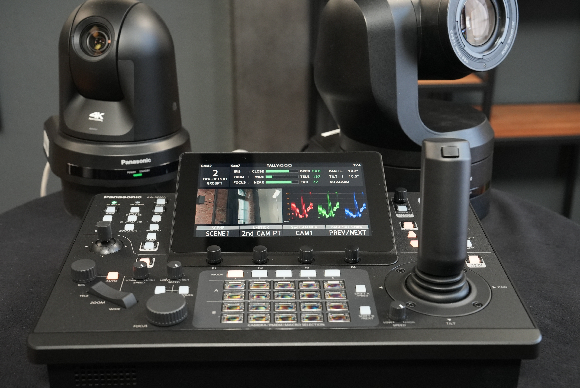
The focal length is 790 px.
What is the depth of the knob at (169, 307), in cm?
58.1
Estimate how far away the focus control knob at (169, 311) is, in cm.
58.1
